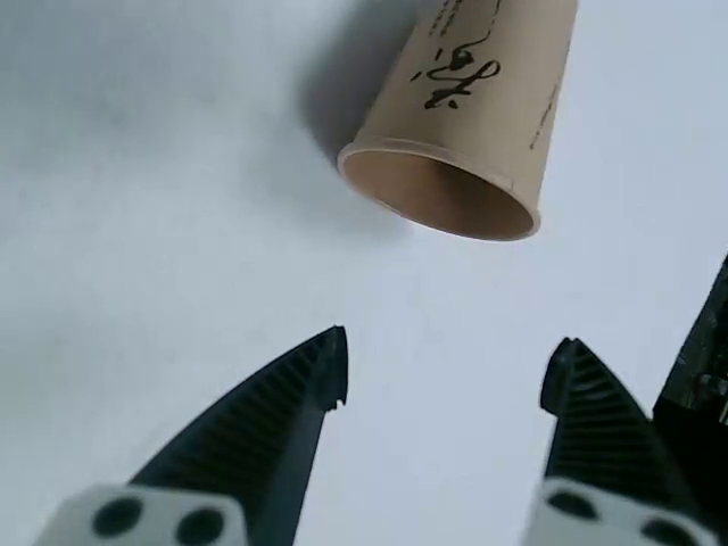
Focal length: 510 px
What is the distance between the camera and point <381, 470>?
It's 9.7 inches away.
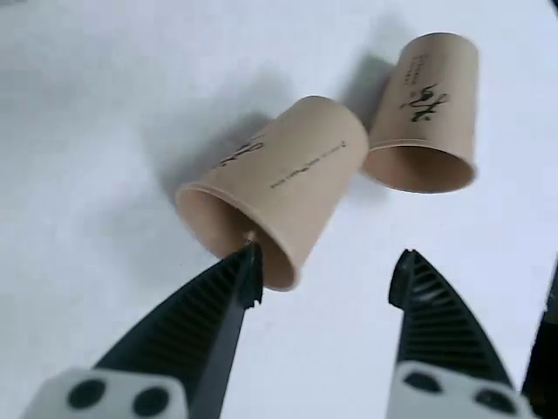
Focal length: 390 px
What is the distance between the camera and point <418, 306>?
It's 3.9 inches away.
